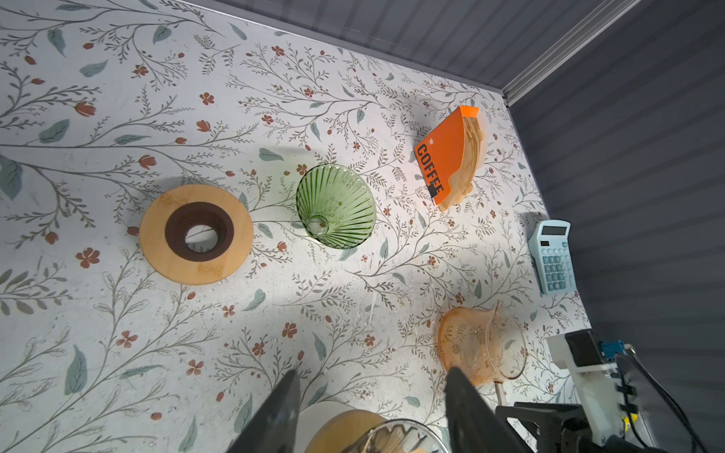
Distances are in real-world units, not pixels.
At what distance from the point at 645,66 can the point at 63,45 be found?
0.957 m

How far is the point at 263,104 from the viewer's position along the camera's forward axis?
0.401m

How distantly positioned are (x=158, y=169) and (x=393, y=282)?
0.317 m

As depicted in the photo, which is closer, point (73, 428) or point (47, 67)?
point (73, 428)

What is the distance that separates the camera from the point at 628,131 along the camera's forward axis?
23.11 inches

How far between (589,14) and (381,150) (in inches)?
23.92

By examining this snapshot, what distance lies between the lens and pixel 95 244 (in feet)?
0.888

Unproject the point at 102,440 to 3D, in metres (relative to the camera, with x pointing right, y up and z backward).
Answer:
(-0.212, -0.163, -0.233)

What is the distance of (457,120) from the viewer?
42.7 cm

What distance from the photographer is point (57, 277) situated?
0.252 m

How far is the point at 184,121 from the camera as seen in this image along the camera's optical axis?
0.343 m

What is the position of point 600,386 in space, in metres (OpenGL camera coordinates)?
(0.229, -0.143, -0.257)

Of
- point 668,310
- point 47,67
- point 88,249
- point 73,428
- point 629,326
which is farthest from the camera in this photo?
point 629,326

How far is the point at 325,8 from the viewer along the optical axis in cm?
49.0

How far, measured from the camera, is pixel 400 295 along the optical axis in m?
0.406

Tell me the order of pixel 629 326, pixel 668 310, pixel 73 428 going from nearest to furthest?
pixel 73 428 → pixel 668 310 → pixel 629 326

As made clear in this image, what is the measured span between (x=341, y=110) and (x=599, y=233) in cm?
66.1

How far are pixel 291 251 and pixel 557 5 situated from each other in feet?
2.405

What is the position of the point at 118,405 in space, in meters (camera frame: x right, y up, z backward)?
(-0.208, -0.143, -0.244)

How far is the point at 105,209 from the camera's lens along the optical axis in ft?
0.927

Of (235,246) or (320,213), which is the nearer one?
(235,246)

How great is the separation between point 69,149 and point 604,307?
38.51 inches

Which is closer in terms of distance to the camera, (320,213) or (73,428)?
(73,428)
